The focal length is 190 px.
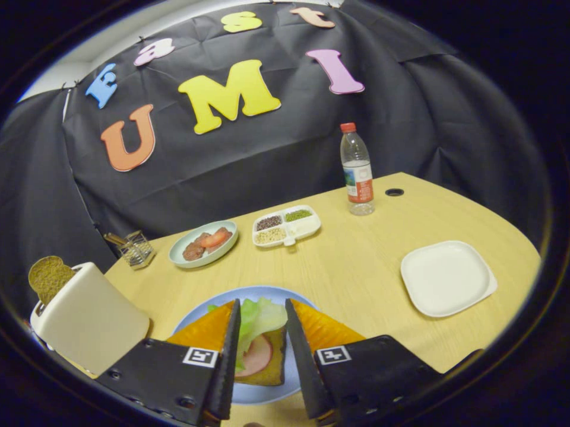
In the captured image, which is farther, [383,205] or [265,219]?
[265,219]

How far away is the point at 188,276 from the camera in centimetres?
36.2

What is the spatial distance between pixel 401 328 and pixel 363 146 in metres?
0.392

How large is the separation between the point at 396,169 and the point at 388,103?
0.388 m

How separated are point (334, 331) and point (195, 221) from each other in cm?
79.0

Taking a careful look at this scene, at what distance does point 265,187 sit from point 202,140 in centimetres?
33.9

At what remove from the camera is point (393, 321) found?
163 mm

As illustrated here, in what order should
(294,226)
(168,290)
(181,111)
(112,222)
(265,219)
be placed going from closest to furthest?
1. (168,290)
2. (294,226)
3. (265,219)
4. (181,111)
5. (112,222)

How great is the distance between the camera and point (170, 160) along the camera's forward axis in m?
0.658

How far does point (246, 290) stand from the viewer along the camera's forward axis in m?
0.259

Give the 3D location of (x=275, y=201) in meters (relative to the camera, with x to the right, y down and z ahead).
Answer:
(-0.040, -0.057, 0.783)

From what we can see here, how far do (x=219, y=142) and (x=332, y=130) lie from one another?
0.461m

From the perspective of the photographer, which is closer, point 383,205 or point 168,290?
point 168,290

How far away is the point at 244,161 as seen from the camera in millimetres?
710

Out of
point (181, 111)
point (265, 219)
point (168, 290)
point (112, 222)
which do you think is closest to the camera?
point (168, 290)

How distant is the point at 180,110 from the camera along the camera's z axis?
0.592 meters

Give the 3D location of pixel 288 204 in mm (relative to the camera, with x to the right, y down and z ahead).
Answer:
(13, -36, 651)

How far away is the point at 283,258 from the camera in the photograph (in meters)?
0.358

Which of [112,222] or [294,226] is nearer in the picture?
[294,226]

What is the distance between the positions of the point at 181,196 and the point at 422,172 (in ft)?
3.948

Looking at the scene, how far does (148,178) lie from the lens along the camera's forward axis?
65.9 cm

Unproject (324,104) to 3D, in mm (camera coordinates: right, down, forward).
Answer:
(176, -519, 661)

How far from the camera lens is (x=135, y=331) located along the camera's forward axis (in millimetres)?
158
